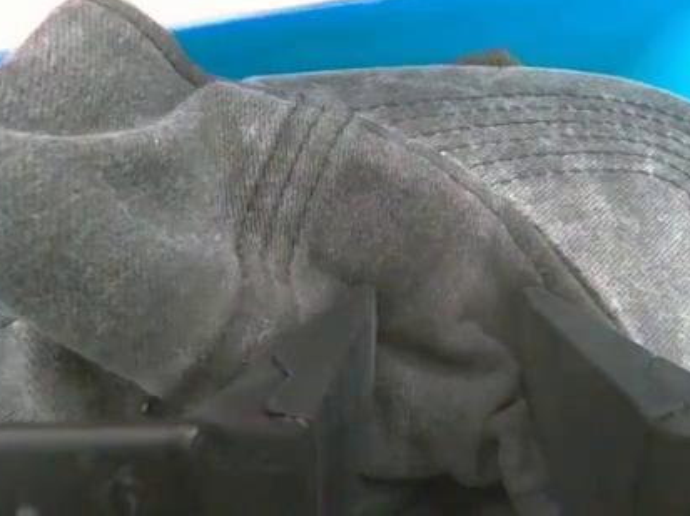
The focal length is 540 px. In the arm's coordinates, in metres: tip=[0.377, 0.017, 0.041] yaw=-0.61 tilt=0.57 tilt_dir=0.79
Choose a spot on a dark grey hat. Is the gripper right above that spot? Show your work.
Dark grey hat: pixel (420, 201)
Spot straight below the gripper: (450, 310)
Error right in the picture: about -0.008 m
Error up in the picture: about 0.019 m
Picture right, in the arm's axes = (cos(yaw), sin(yaw)) = (cos(-0.61), sin(-0.61)) = (0.820, -0.573)
Picture up, in the arm's axes = (-sin(yaw), cos(yaw)) = (0.573, 0.820)
Move = error right * picture right + error up * picture up = -0.008 * (0.820, -0.573) + 0.019 * (0.573, 0.820) = (0.004, 0.020) m
Target = tip + move = (0.377, 0.017) + (0.004, 0.020) = (0.381, 0.037) m
Distance to move = sqrt(0.004^2 + 0.020^2) = 0.02040 m
Lined up (within 0.02 m)? 0.02040 >= 0.02, so no
